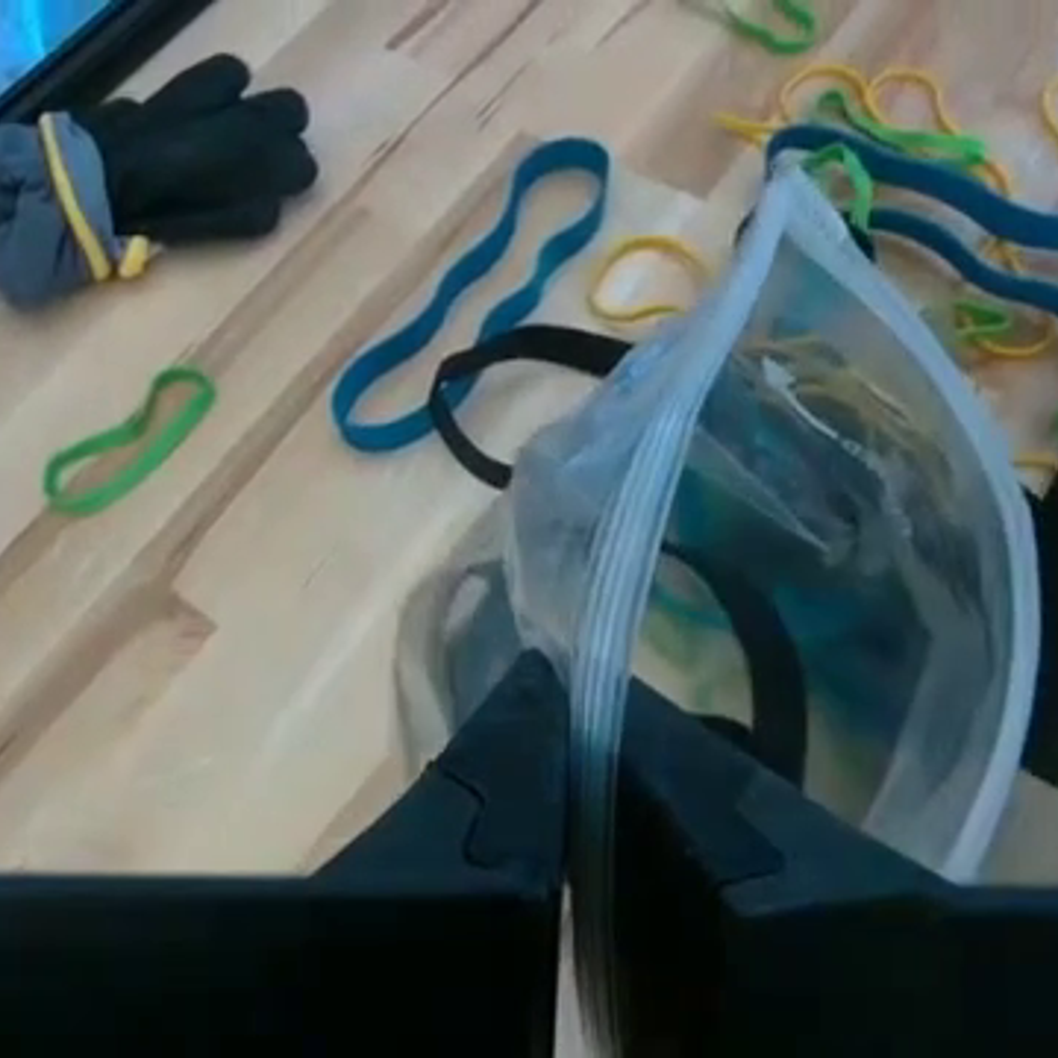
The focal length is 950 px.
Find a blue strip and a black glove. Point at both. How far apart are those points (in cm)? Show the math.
Blue strip: at (565, 157), depth ≈ 39.3 cm
Black glove: at (204, 151), depth ≈ 37.6 cm
Gap across the image ≈ 14.6 cm
Depth gap = 39.3 - 37.6 = 1.7 cm
Straight-line distance = sqrt(gap across the image^2 + depth gap^2) = sqrt(14.6^2 + 1.7^2) = 14.7 cm
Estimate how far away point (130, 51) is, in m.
0.447
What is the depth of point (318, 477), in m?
0.344
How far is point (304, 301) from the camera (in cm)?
38.0
